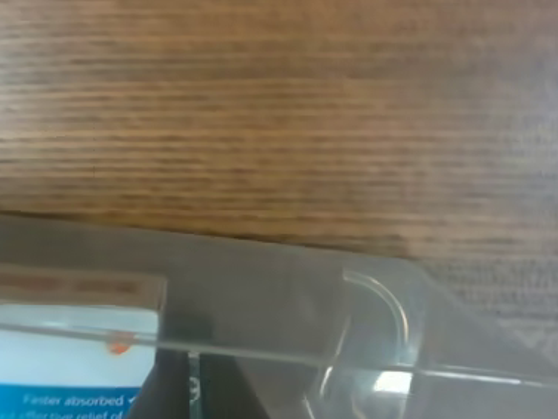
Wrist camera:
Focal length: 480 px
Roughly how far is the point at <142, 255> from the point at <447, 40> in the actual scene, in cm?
10.3 cm
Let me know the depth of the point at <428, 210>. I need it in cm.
14.7 cm
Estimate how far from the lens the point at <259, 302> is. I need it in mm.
148 mm
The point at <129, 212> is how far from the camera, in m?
0.134 m
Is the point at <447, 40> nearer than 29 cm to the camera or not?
yep
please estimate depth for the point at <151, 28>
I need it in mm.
122 mm
